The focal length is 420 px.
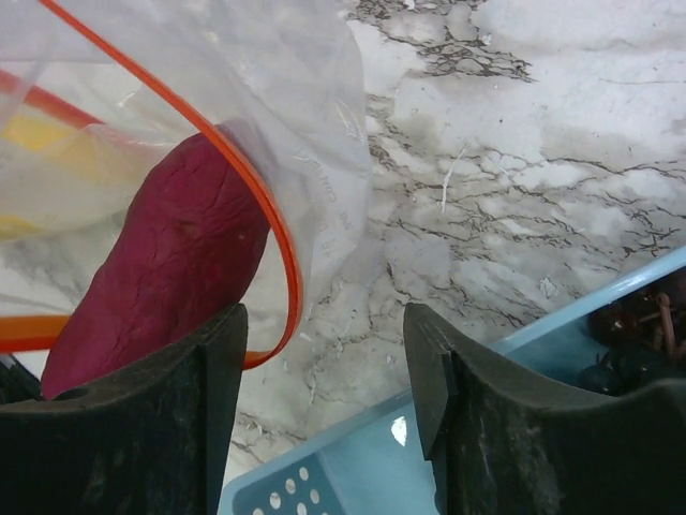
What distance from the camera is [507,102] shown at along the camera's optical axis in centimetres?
23.9

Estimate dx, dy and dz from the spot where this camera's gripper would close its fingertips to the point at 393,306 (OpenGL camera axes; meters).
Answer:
(0.037, -0.011, -0.112)

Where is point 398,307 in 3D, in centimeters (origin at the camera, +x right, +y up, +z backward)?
(3.3, -2.9, -26.1)

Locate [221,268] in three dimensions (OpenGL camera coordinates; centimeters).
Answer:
(-4.2, -0.3, -14.5)

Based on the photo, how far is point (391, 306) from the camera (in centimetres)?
26.2

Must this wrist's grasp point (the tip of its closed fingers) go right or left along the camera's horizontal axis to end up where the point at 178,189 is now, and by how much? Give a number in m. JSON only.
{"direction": "left", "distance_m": 0.048}

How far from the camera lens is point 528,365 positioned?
0.23m

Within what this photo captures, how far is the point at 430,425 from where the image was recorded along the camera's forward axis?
10.8 cm

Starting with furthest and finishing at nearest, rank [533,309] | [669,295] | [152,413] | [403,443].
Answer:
1. [403,443]
2. [533,309]
3. [669,295]
4. [152,413]

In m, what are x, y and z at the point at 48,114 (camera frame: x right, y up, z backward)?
(-0.170, 0.083, -0.240)

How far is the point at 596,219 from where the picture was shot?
222mm

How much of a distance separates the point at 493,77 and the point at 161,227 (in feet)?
0.67

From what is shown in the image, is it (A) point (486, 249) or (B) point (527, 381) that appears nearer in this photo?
(B) point (527, 381)

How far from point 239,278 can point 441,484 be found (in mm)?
93

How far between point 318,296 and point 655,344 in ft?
0.59

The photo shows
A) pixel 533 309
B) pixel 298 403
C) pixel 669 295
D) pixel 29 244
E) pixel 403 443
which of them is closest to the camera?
pixel 669 295

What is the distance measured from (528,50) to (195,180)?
0.663 feet

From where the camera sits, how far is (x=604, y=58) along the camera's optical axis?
0.22m

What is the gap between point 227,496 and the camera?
0.671 ft

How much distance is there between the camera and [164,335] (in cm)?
13.7

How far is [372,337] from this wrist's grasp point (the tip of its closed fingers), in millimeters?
123

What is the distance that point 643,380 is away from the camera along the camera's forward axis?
16.4cm

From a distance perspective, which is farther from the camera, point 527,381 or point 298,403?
point 298,403

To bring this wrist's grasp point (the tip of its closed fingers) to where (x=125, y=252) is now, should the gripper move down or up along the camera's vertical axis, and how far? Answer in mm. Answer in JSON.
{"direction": "up", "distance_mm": 21}

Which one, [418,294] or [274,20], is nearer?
[418,294]

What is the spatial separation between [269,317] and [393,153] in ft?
0.45

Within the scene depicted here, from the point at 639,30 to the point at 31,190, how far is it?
35.8 cm
